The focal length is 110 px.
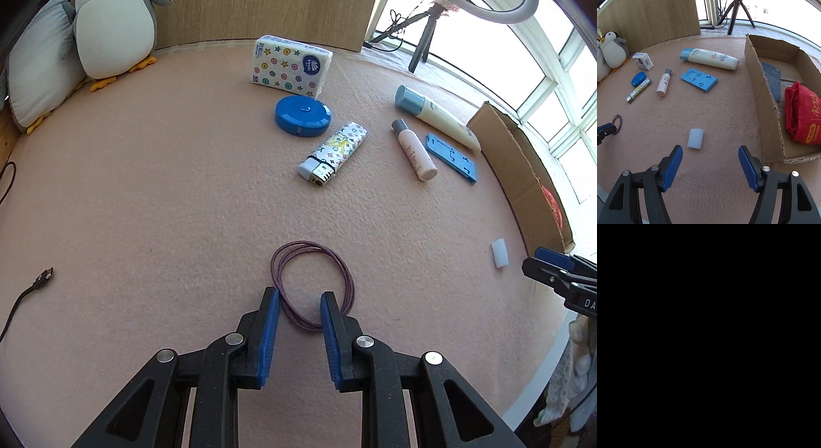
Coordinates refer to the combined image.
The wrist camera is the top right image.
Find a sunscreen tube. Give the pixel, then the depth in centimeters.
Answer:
(713, 58), 20.8 centimeters

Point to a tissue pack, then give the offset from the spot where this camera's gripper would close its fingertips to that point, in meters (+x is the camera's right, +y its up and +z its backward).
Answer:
(643, 61), offset (-0.184, 0.190, -0.105)

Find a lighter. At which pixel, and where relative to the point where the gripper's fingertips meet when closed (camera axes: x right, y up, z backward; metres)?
(639, 89), offset (-0.173, 0.103, -0.094)

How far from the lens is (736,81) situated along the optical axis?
203 millimetres

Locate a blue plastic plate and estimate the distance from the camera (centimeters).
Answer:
(699,79), 20.7 centimeters

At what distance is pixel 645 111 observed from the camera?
0.652 ft

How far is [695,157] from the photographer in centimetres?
14.8

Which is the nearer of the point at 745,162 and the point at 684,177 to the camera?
the point at 745,162

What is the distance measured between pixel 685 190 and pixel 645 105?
187 millimetres

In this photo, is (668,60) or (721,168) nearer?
(721,168)

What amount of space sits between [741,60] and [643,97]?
0.251 metres

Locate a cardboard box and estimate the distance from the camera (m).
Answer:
(763, 96), 0.134 m

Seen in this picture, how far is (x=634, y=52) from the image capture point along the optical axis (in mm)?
379

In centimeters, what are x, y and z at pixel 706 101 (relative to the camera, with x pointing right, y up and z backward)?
(-0.4, 1.8, -18.8)

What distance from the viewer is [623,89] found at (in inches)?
9.91

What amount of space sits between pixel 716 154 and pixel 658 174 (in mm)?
99

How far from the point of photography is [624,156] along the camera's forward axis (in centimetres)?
15.7

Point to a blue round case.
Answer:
(638,79)

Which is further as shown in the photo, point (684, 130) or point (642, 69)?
point (642, 69)

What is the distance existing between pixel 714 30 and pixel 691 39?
107 mm

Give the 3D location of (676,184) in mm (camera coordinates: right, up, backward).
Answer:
(-50, -110, -130)

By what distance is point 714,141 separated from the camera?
0.512ft

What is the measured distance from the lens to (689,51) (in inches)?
8.93
